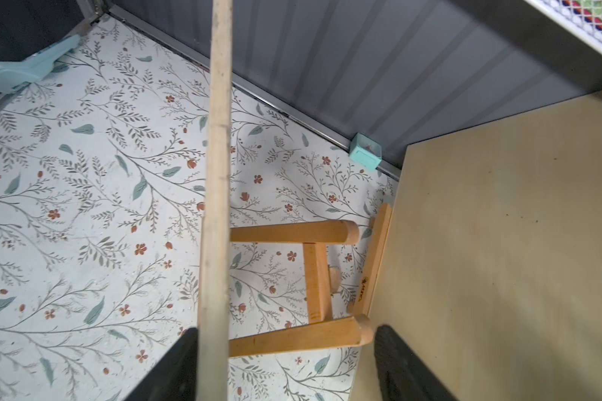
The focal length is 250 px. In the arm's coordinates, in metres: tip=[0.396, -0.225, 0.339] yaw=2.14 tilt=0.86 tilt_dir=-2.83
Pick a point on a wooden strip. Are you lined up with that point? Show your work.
Wooden strip: at (348, 331)
Where the gripper would land if it went straight down: (226, 307)
Offset right in the image ≈ 0.069 m
Offset up in the image ≈ -0.007 m
Image right, in the arm's axes = (cos(yaw), sin(yaw)) = (cos(2.14), sin(2.14)) = (-0.539, 0.842)
Image up, in the arm's axes = (-sin(yaw), cos(yaw)) = (-0.842, -0.539)
Move = offset right * image right + offset up * image up = 0.069 * (-0.539, 0.842) + (-0.007) * (-0.842, -0.539) = (-0.031, 0.062) m
Goal = tip + move = (0.396, -0.225) + (-0.031, 0.062) = (0.365, -0.163) m
Length of the move = sqrt((-0.031)^2 + 0.062^2) = 0.069 m
Lined up (within 0.02 m)? 0.069 >= 0.02, so no
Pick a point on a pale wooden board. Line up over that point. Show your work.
Pale wooden board: at (511, 290)
Where the gripper would land if it went straight down: (226, 307)
Offset right in the image ≈ 0.290 m
Offset up in the image ≈ 0.020 m
Image right, in the arm's axes = (cos(yaw), sin(yaw)) = (cos(2.14), sin(2.14)) = (-0.539, 0.842)
Image up, in the arm's axes = (-sin(yaw), cos(yaw)) = (-0.842, -0.539)
Move = offset right * image right + offset up * image up = 0.290 * (-0.539, 0.842) + 0.020 * (-0.842, -0.539) = (-0.173, 0.233) m
Goal = tip + move = (0.396, -0.225) + (-0.173, 0.233) = (0.223, 0.008) m
Length of the move = sqrt((-0.173)^2 + 0.233^2) = 0.290 m
Lined up to begin with (within 0.02 m)? 0.290 >= 0.02, so no
